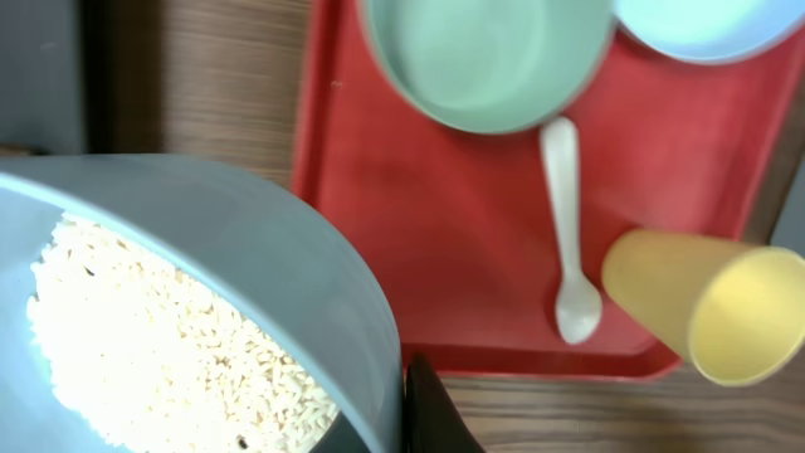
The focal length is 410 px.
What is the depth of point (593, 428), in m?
0.319
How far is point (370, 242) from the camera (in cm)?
24.6
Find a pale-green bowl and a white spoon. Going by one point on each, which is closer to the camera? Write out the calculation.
Pale-green bowl: pixel (487, 61), depth ≈ 22.9 cm
White spoon: pixel (580, 297), depth ≈ 27.3 cm
Depths: 22.9 < 27.3
Closer to the camera: pale-green bowl
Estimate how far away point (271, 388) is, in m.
0.095
